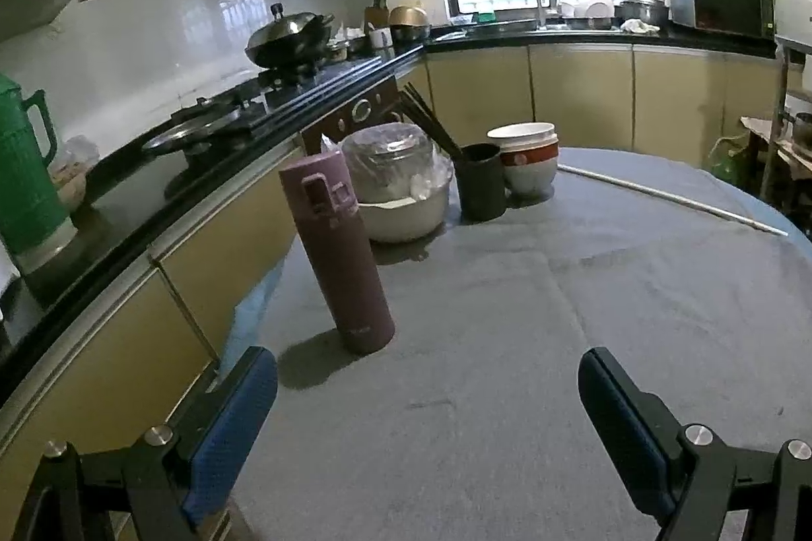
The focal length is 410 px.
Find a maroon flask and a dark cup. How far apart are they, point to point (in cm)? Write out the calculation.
Maroon flask: at (317, 185), depth ≈ 32.2 cm
Dark cup: at (478, 176), depth ≈ 58.3 cm
Offset across the image ≈ 17.4 cm
Depth offset = 58.3 − 32.2 = 26.1 cm
Straight-line distance = √(offset across the image² + depth offset²) = √(17.4² + 26.1²) = 31.4 cm
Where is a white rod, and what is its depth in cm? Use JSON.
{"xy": [658, 194], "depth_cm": 59.2}
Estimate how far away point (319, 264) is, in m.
0.372
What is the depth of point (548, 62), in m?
1.392
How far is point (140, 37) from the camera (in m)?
0.838
